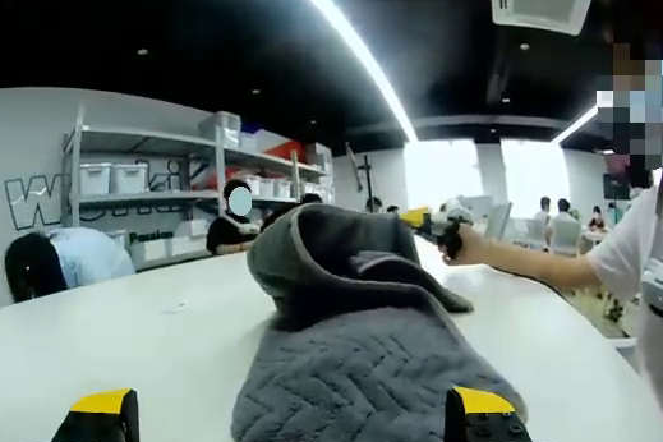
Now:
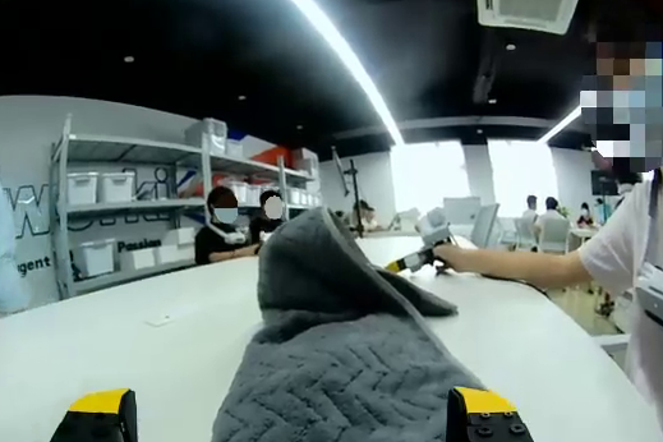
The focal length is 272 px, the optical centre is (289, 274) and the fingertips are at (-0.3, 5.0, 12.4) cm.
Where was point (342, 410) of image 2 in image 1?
[367, 395]
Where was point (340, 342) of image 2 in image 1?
[361, 329]
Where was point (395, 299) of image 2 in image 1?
[412, 289]
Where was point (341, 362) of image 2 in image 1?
[364, 347]
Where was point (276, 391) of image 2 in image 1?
[300, 375]
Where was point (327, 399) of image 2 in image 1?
[352, 383]
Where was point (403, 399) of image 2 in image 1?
[423, 386]
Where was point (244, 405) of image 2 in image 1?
[267, 389]
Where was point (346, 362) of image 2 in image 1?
[369, 347]
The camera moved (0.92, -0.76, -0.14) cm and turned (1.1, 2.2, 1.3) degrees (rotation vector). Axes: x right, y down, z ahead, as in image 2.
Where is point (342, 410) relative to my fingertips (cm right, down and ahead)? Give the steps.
Match in image 1: (367, 395)
Lens distortion: too large to triangulate
Estimated depth ≈ 13.0 cm
Right of the camera ≈ 2.8 cm
Down from the camera ≈ 7.2 cm
From the fingertips = (right, down, depth) − fingertips = (2.8, 7.2, 13.0) − (-0.3, 5.0, 12.4) = (3.1, 2.2, 0.6) cm
Would the fingertips close on that exact spot? no
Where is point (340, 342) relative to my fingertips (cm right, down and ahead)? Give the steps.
Match in image 1: (361, 329)
Lens distortion: too large to triangulate
Estimated depth ≈ 19.2 cm
Right of the camera ≈ 3.7 cm
Down from the camera ≈ 5.0 cm
From the fingertips = (right, down, depth) − fingertips = (3.7, 5.0, 19.2) − (-0.3, 5.0, 12.4) = (4.0, 0.0, 6.8) cm
Would the fingertips close on that exact spot? no
